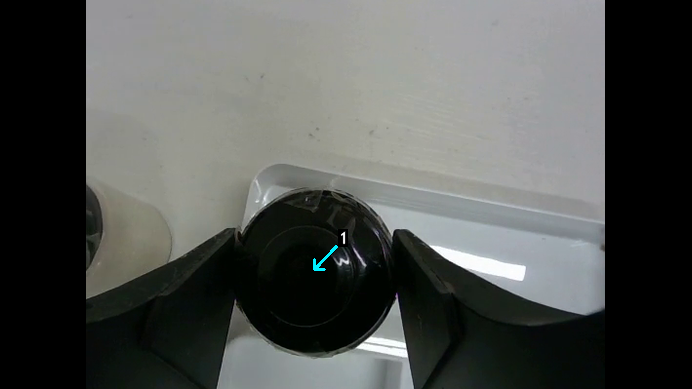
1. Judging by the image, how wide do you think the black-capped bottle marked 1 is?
50 mm.
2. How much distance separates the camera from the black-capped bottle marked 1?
112 mm.
